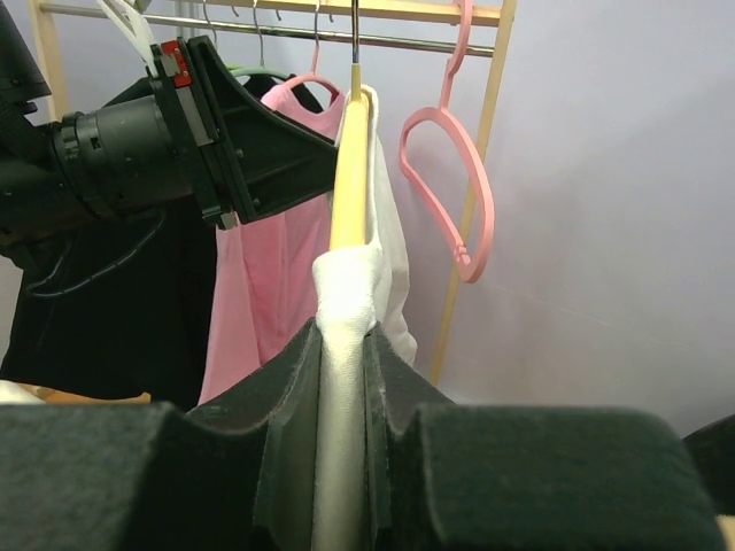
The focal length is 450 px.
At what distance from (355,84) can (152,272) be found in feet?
0.957

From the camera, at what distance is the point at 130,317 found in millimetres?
423

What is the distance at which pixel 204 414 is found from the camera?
0.226 feet

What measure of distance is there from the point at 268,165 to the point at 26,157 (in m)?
0.119

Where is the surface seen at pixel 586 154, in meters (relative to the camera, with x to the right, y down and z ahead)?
(0.293, -0.156, 0.586)

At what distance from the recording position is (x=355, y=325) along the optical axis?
0.125 m

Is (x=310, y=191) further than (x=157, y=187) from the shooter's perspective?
Yes

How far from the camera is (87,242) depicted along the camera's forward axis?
0.389m

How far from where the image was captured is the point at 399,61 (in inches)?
26.93

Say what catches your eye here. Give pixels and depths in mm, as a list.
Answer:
- rack (487, 115): 465 mm

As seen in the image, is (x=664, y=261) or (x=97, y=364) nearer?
(x=97, y=364)

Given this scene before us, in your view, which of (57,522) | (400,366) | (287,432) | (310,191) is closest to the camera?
(57,522)

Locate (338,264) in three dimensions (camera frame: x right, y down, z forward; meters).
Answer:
(-0.008, -0.002, 0.137)

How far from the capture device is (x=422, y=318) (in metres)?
0.803

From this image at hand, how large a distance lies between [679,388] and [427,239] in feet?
1.370

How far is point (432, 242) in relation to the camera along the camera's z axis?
2.447 ft

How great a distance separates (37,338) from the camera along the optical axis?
42.4 cm

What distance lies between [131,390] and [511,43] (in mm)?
628
